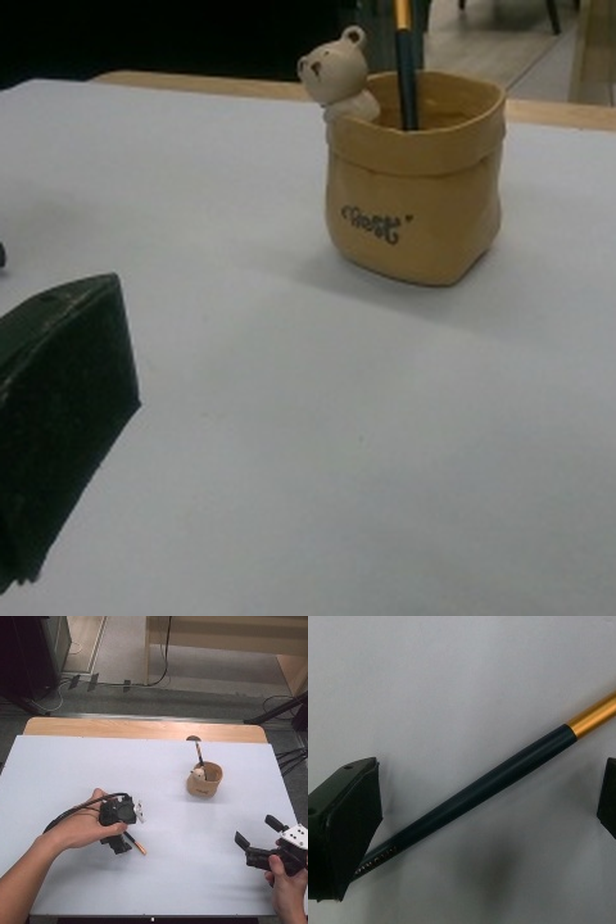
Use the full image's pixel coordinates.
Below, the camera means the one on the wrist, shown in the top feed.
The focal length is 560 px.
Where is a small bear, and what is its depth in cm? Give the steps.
Pixel: (337, 70)
Opposite edges: (303, 83), (368, 71)
Apparent span = √((368 − 303)² + (83 − 71)²) = 66 px
Actual span ≈ 2.7 cm
Depth = focal length × actual span / apparent span = 560 × 2.7 / 66 = 22.9 cm
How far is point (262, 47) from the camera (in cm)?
145.7
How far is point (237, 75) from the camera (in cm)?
150.4
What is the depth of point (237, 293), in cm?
27.2
